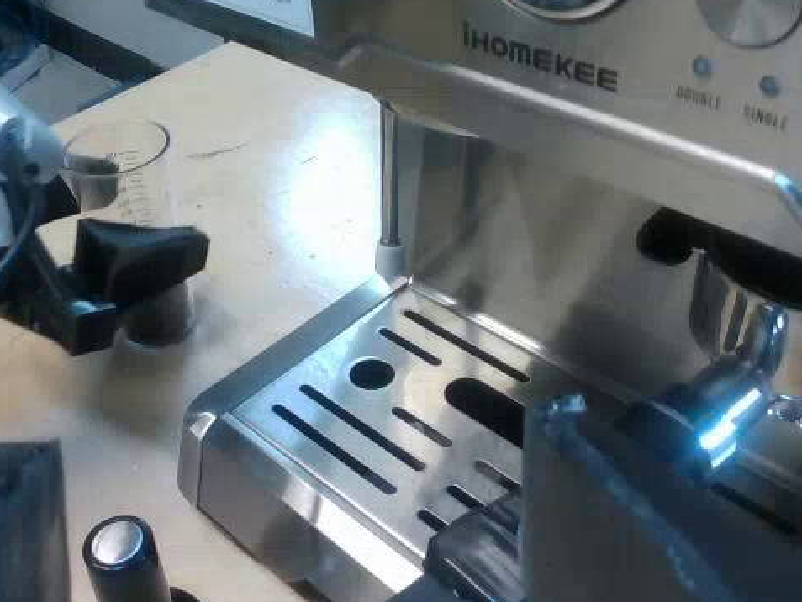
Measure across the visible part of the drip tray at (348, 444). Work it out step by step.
True size ≈ 13.3 cm
Opposite edges: (257, 555), (469, 321)
Size in pixels = √((469 - 257)² + (555 - 321)²) = 316 px
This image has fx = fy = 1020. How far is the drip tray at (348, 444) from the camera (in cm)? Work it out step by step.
Depth = focal length × true size / size in pixels = 1020 × 13.3 / 316 = 42.9 cm
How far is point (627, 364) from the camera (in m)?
0.394
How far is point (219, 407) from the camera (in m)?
0.421
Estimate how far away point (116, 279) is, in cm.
43.5
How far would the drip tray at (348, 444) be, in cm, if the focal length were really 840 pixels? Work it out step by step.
Depth = focal length × true size / size in pixels = 840 × 13.3 / 316 = 35.4 cm
